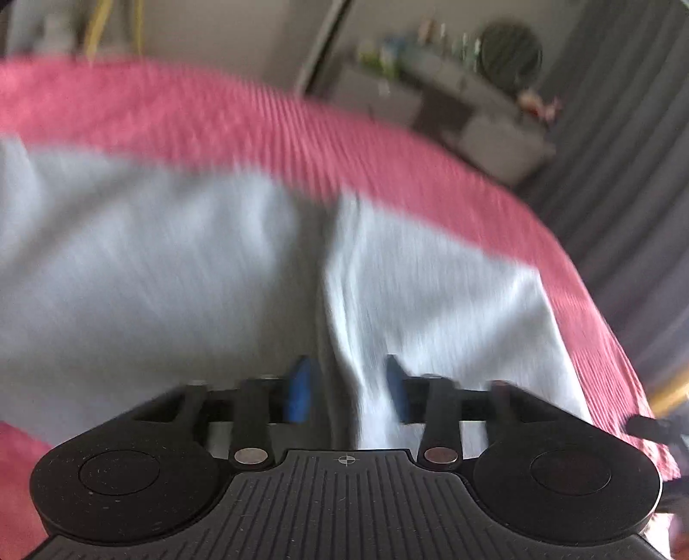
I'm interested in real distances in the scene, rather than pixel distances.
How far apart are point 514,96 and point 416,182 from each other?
1.77 m

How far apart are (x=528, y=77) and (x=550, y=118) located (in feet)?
1.06

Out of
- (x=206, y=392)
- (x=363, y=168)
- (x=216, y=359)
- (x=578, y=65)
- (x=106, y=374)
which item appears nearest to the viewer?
(x=206, y=392)

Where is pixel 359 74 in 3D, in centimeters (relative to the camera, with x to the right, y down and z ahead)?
(5.7, -96.0, 121.9)

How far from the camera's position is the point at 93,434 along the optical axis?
5.5 centimetres

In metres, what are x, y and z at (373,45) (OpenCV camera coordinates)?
(0.144, -1.323, 1.389)

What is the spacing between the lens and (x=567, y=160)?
4.258ft

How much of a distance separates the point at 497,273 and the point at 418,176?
25.4 cm

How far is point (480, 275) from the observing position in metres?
0.29

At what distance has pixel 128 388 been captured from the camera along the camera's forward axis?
0.13 m

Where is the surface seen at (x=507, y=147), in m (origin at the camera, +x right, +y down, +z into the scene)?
(0.737, -0.644, 1.242)

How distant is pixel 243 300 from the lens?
0.19m

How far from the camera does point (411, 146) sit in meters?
0.57

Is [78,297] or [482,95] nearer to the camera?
[78,297]

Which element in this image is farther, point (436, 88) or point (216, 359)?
point (436, 88)

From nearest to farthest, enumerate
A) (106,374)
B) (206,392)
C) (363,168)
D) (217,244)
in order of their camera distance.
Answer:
(206,392), (106,374), (217,244), (363,168)

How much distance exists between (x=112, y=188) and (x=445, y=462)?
0.26 meters

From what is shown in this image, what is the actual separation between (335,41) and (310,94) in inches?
12.84

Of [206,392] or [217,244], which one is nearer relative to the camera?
[206,392]

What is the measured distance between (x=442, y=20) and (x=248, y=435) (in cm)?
200.8

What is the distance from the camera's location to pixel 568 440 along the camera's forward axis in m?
0.06

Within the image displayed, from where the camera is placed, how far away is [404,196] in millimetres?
423

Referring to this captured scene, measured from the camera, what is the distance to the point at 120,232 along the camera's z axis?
173 mm
